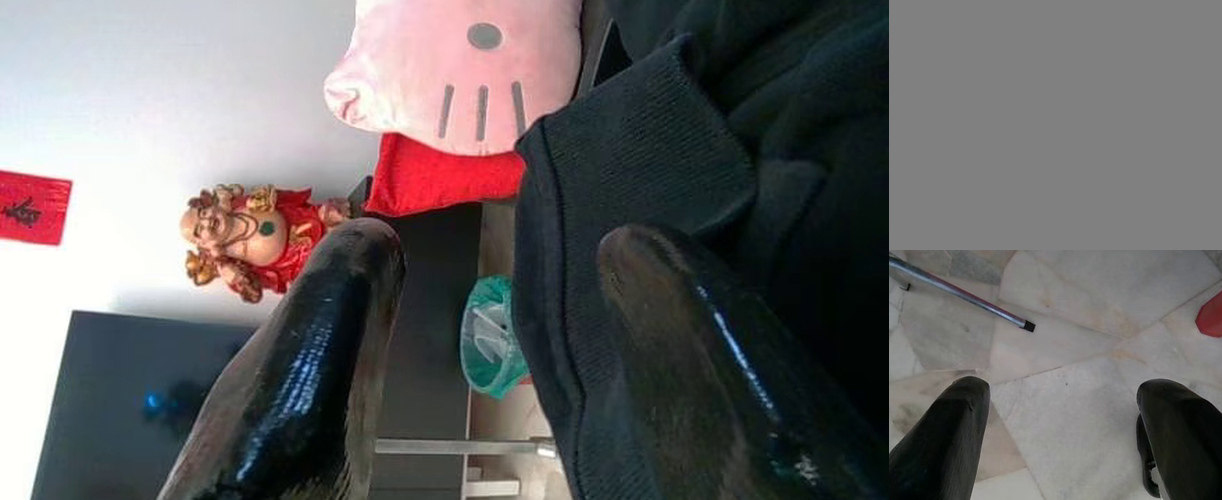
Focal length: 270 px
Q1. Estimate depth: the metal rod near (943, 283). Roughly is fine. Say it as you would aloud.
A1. fifty-one centimetres

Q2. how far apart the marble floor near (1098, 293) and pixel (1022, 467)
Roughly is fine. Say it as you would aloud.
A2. forty-seven centimetres

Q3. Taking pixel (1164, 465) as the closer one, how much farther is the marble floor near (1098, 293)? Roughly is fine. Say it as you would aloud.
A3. fifty-seven centimetres

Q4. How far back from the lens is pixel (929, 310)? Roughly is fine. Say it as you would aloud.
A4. seventy-four centimetres

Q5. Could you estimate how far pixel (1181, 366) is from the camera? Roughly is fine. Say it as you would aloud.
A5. sixty-one centimetres

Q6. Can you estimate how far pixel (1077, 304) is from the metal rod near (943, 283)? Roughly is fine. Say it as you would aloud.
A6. thirty-one centimetres

